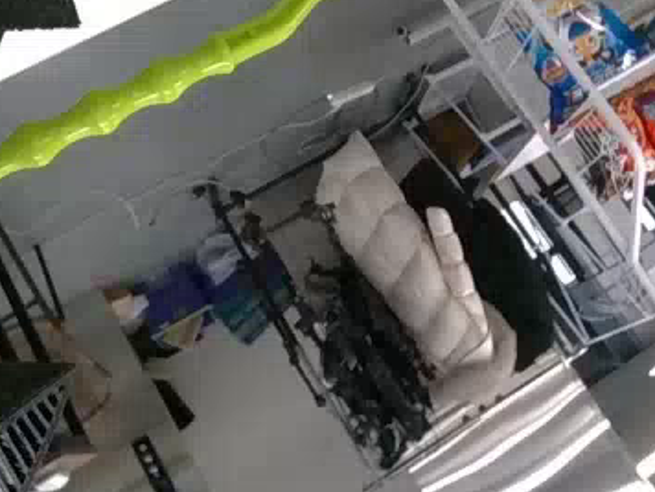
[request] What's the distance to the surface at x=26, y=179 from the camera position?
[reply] Roughly 2.45 m.
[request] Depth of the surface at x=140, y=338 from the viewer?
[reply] Roughly 4.40 m.
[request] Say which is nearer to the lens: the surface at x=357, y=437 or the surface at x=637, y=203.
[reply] The surface at x=637, y=203.
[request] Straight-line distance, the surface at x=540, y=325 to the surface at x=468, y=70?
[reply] Roughly 1.38 m.
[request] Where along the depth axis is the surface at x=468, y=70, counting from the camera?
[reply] Roughly 3.76 m.
